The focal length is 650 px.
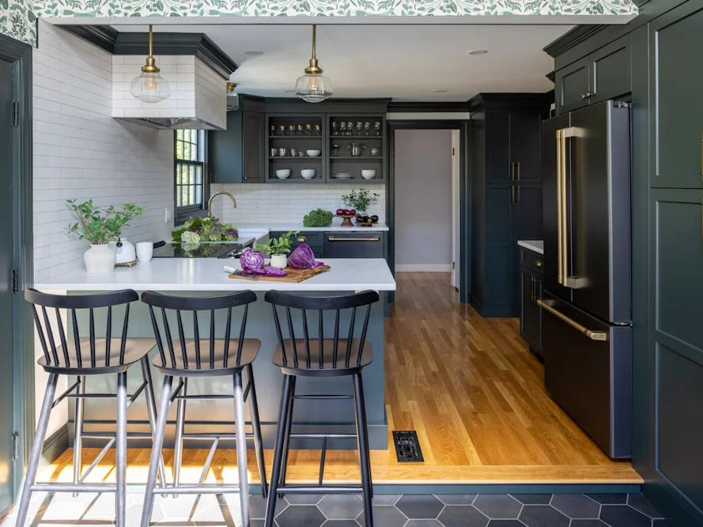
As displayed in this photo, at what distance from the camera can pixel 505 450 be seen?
3257mm

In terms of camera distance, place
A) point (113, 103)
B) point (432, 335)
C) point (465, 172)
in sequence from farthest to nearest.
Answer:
point (465, 172) > point (432, 335) > point (113, 103)

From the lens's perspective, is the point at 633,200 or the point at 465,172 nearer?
the point at 633,200

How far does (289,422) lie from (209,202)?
142 inches

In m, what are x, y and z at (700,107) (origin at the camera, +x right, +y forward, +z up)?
(1.26, 2.35, 0.56)

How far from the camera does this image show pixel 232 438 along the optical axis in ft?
9.71

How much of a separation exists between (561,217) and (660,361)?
3.26 ft

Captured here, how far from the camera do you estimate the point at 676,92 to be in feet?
8.31

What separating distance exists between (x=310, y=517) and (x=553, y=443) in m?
1.37

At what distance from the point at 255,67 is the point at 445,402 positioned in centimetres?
301

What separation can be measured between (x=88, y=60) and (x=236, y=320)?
5.61ft

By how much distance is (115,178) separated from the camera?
13.2 ft

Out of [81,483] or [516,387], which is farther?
[516,387]

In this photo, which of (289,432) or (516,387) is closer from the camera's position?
(289,432)

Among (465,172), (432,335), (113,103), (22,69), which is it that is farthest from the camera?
(465,172)

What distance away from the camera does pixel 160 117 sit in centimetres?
401

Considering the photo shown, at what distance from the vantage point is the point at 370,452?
128 inches

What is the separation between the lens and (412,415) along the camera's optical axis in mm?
3812

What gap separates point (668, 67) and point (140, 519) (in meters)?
2.83

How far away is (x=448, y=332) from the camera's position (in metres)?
6.14

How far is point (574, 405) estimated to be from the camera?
3.57 meters

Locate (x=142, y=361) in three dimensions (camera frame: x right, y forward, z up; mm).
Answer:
(-907, 2823, -426)

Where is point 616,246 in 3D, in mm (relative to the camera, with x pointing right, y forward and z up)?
(1214, 2974, 80)
